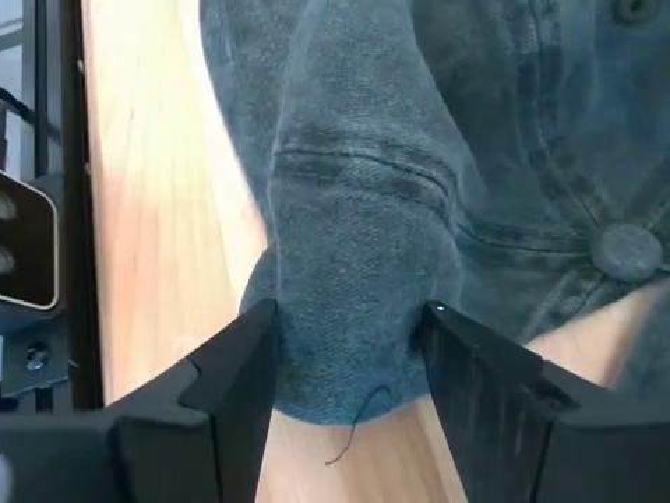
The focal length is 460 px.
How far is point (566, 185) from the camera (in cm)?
14.0
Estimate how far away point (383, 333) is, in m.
0.101
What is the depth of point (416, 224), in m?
0.102
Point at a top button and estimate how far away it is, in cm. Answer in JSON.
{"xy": [626, 250], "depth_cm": 13.1}
